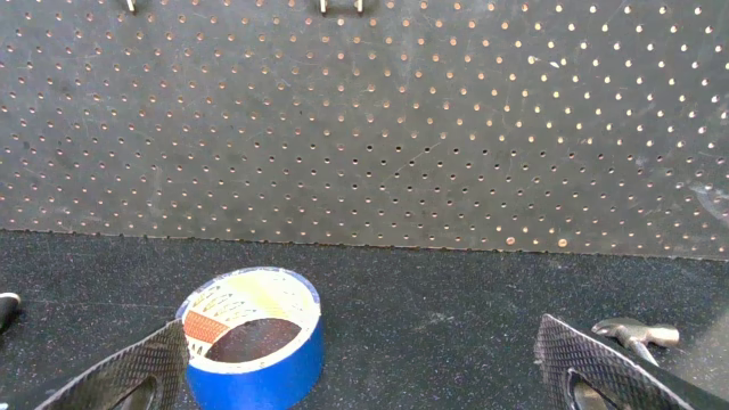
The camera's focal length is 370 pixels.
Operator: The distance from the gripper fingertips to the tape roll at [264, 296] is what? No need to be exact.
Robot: 20 cm
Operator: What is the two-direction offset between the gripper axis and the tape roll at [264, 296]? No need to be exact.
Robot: 8 cm to the left; 12 cm down
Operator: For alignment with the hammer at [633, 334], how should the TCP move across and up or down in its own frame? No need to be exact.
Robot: 20 cm to the right; 14 cm down
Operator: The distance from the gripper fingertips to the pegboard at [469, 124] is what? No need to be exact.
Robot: 26 cm
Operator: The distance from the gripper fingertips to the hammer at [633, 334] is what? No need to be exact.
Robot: 28 cm
